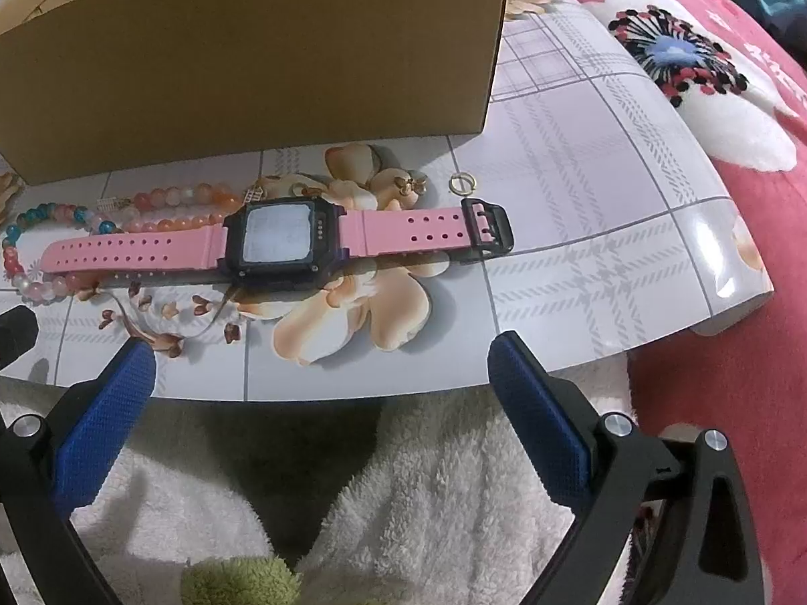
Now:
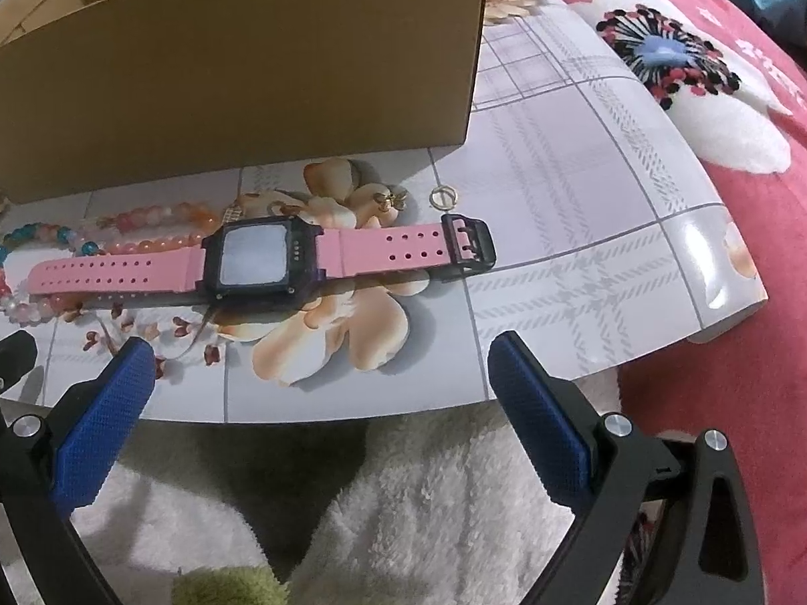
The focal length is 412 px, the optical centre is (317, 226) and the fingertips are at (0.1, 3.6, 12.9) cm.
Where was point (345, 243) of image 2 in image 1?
[368, 224]
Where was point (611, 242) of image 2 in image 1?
[624, 230]
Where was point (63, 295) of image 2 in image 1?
[78, 273]
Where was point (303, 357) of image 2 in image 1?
[324, 335]
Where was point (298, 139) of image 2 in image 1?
[317, 125]
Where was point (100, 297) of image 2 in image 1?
[117, 276]
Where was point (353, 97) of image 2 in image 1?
[375, 83]
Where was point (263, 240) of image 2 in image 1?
[287, 220]
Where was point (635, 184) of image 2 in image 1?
[647, 176]
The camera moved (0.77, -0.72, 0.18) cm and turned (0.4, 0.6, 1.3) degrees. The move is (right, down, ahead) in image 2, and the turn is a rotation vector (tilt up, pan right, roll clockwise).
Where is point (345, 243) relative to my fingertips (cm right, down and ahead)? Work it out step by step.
In image 1: (368, 224)
Lens distortion: small
With the camera's turn undone = (368, 224) rotated by (-0.4, -0.6, -1.3) degrees = (364, 226)
Disparity in x = 364 - 345 = 19 px
Pixels from centre = 364 - 317 = 47 px
Depth = (focal length * move right - pixels from centre * move ahead) / disparity = (412 * 0.77 - 47 * 0.18) / 19 = (317.24 - 8.46) / 19 = 308.78 / 19 = 16.3 cm
Right of the camera = (x - centre x) * depth / focal length = (345 - 317) * 16.3 / 412 = 1.1 cm
Down from the camera = (y - centre y) * depth / focal length = (243 - 226) * 16.3 / 412 = 0.7 cm
From the fingertips = (right, down, depth) - fingertips = (1.1, 0.7, 16.3) - (0.1, 3.6, 12.9) = (1.0, -2.9, 3.4) cm
Between the fingers? no
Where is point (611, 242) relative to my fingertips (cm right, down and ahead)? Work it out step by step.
In image 1: (624, 230)
Lens distortion: too large to triangulate
Estimated depth ≈ 14.8 cm
Right of the camera ≈ 13.0 cm
Down from the camera ≈ 0.7 cm
From the fingertips = (right, down, depth) - fingertips = (13.0, 0.7, 14.8) - (0.1, 3.6, 12.9) = (12.9, -2.9, 1.9) cm
Between the fingers? no
